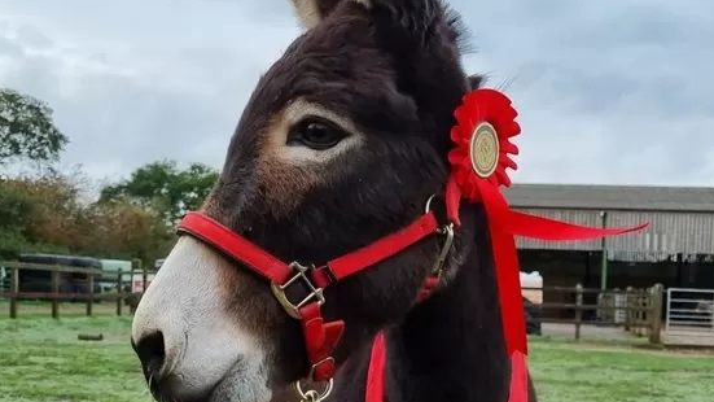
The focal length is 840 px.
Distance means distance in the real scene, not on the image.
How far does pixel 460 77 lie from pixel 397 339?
763 millimetres

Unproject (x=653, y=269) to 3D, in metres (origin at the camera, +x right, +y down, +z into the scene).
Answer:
(13.68, 3.14, 38.07)

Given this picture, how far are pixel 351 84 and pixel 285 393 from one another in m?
1.67

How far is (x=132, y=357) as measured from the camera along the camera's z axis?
518 inches

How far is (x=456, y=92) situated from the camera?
223 centimetres

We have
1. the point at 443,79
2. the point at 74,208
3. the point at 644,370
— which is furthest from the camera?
the point at 74,208

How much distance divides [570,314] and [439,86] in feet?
109

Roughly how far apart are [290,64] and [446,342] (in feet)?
2.85

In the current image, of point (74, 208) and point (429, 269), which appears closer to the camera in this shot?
point (429, 269)

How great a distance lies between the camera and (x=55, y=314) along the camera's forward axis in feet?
69.3

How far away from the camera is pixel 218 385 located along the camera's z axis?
5.87ft

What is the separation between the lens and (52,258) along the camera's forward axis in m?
30.5

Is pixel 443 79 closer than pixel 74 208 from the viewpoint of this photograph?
Yes

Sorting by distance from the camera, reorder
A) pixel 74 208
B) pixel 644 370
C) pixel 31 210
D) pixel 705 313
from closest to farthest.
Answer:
1. pixel 644 370
2. pixel 705 313
3. pixel 31 210
4. pixel 74 208

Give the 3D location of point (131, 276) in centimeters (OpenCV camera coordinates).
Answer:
(-806, 271, 3023)

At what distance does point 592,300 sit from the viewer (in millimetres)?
36588

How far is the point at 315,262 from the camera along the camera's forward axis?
1937mm

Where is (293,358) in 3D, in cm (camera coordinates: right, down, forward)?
(-15, 36, 193)

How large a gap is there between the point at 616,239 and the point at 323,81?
3468 cm

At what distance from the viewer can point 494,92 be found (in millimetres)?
2293

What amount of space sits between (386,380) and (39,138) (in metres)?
58.0

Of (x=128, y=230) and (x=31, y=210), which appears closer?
(x=31, y=210)

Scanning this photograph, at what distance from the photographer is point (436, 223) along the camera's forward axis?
6.80 feet
